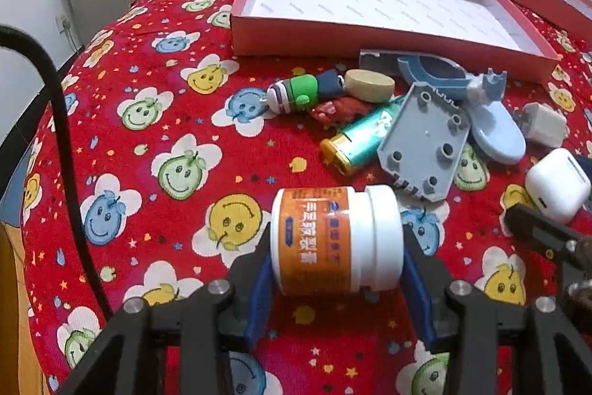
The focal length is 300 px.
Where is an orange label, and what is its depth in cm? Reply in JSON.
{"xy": [314, 229], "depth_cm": 9.1}
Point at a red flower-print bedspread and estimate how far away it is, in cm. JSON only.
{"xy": [339, 374], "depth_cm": 9.6}
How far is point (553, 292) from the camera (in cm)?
11.7
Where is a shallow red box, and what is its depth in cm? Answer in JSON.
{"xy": [299, 3], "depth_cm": 25.0}
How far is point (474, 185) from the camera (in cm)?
15.4
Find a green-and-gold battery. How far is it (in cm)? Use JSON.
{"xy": [352, 148], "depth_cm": 14.9}
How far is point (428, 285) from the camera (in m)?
0.076
